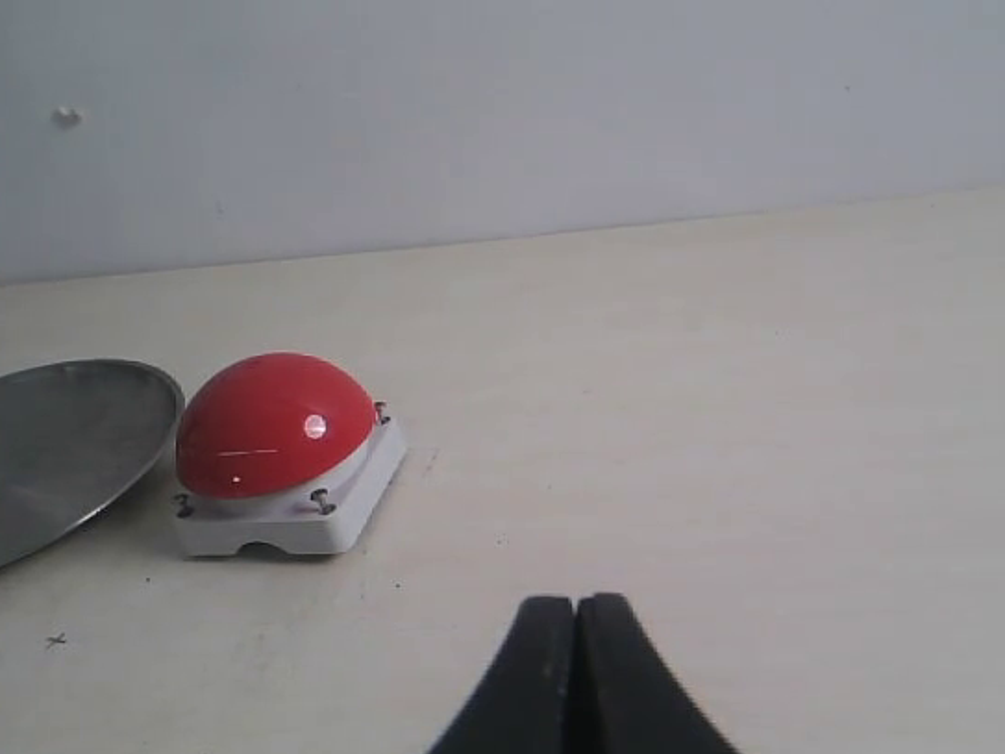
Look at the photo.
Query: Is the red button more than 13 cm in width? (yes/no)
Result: no
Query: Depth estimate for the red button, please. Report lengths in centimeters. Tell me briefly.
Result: Along the camera's viewing axis, the red button is 40.4 cm out.
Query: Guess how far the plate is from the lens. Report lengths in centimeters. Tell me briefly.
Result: Relative to the camera, the plate sits at a depth of 51.7 cm.
